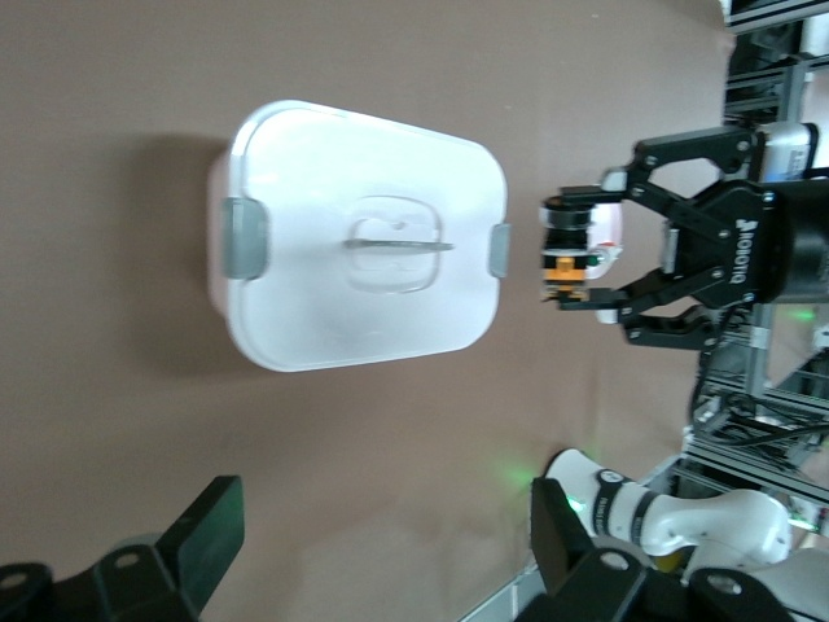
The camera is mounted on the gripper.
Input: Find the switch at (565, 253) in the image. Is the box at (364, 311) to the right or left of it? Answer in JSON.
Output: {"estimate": "left"}
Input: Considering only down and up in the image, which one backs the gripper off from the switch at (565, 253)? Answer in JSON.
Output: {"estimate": "down"}
